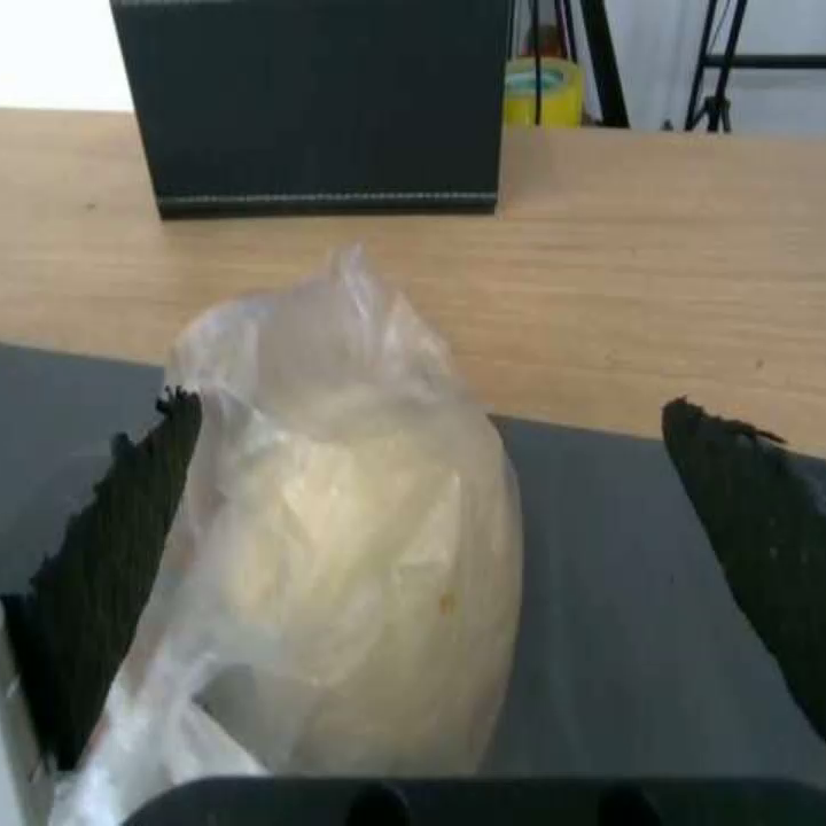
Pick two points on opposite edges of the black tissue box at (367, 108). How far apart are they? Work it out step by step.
True size ≈ 19.8 cm
Opposite edges: (135, 108), (500, 108)
Apparent size = 500 − 135 = 365 px
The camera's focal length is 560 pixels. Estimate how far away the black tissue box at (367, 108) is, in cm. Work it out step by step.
Distance = focal length × true size ÷ apparent size = 560 × 19.8 ÷ 365 = 30.4 cm
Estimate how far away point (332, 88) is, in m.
0.294
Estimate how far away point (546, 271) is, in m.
0.287
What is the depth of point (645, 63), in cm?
219.8
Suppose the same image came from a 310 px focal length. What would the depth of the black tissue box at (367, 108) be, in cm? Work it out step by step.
Distance = focal length × true size ÷ apparent size = 310 × 19.8 ÷ 365 = 16.8 cm
